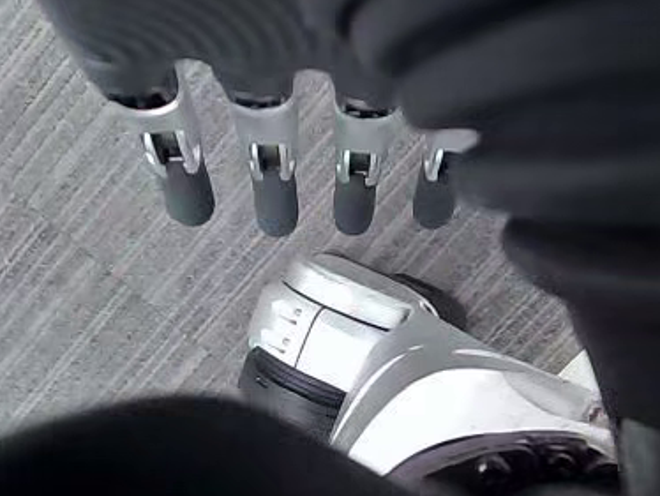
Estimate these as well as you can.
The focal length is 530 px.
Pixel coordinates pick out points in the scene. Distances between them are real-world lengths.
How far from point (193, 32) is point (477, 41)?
From point (477, 41) to point (193, 32) it is 5.1 cm.
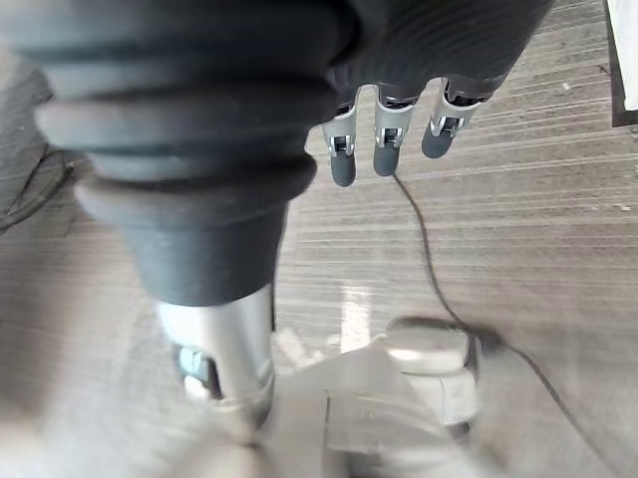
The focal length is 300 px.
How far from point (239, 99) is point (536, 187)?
From point (536, 187) to point (239, 99) it is 73.3 cm.
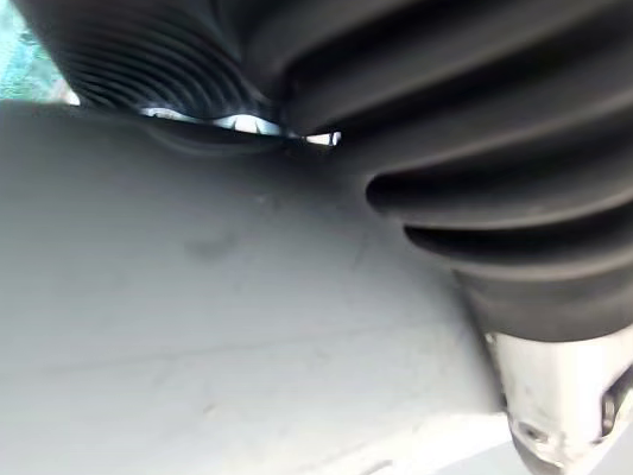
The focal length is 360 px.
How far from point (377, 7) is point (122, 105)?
From point (122, 105) to point (377, 7) it is 6.1 cm.
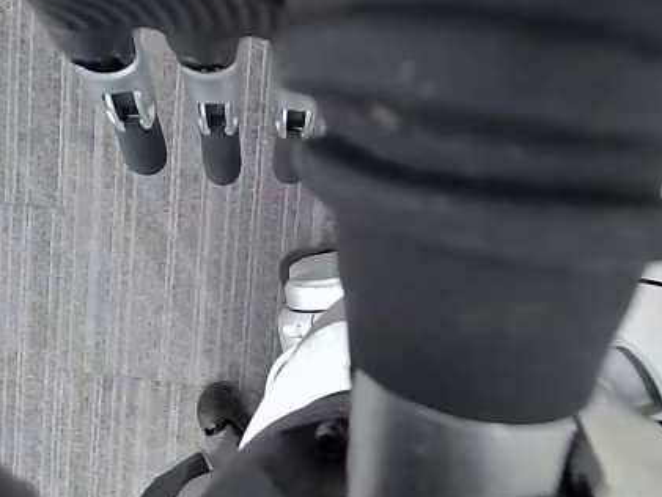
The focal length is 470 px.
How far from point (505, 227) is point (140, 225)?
From point (140, 225) to point (505, 227) it is 63.8 cm.
